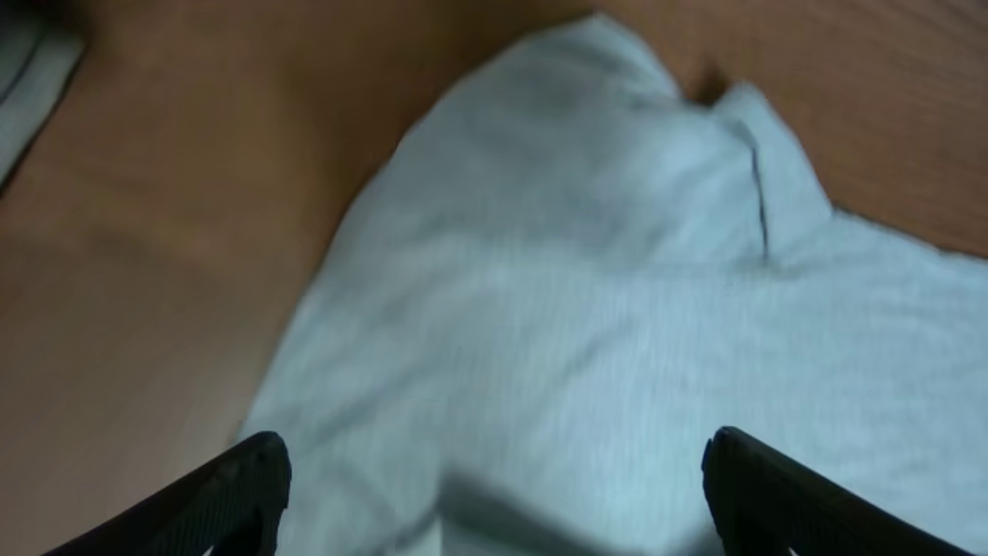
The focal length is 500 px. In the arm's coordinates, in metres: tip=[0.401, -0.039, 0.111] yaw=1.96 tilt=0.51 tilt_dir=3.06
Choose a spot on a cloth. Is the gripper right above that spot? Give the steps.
Cloth: at (602, 288)
Where the gripper would land: (424, 355)
Gap right in the picture ≈ 0.082 m
Gap up in the picture ≈ 0.029 m
Picture right, in the arm's axes = (cos(yaw), sin(yaw)) = (cos(1.96), sin(1.96)) = (-0.379, 0.925)
Picture up, in the arm's axes = (-sin(yaw), cos(yaw)) = (-0.925, -0.379)
Move = gap right · picture right + gap up · picture up = 0.082 · (-0.379, 0.925) + 0.029 · (-0.925, -0.379) = (-0.058, 0.065) m
Target = tip + move = (0.401, -0.039) + (-0.058, 0.065) = (0.343, 0.026) m
Length of the move = √((-0.058)² + 0.065²) = 0.087 m
Lined up (within 0.02 m)? 0.087 ≥ 0.02, so no
